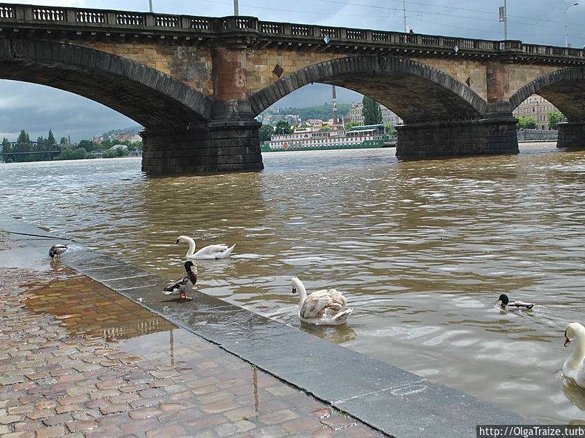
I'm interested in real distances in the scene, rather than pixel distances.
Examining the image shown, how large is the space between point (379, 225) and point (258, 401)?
9196mm

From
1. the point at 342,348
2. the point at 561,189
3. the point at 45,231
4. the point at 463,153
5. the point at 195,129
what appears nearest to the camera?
the point at 342,348

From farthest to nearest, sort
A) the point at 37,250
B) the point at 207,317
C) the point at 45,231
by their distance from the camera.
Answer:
the point at 45,231
the point at 37,250
the point at 207,317

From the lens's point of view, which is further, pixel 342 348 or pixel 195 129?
pixel 195 129

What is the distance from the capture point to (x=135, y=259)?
1025cm

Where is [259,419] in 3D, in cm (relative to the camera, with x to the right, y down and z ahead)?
(-19, 117, 374)

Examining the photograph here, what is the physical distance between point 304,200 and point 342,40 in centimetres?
2245

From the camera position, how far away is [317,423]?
3.68 meters

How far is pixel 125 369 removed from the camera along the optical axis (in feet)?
15.3

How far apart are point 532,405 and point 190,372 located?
233 cm

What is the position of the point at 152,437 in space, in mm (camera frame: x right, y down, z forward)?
(-777, 1217, 3569)

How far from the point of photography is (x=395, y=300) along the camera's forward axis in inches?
275

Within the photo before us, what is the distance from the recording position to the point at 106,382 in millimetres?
4436

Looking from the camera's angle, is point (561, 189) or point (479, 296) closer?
point (479, 296)

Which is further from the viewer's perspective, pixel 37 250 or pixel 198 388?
pixel 37 250

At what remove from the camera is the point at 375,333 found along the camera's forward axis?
233 inches

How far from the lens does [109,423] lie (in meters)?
3.78

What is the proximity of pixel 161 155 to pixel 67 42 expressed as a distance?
12660mm

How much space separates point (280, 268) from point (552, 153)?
45.2 meters

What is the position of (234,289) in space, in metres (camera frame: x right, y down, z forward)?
(-0.71, 0.87, 7.93)

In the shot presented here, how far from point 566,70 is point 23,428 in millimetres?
58292

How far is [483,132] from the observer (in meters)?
49.2

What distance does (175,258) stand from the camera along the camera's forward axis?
10203 millimetres
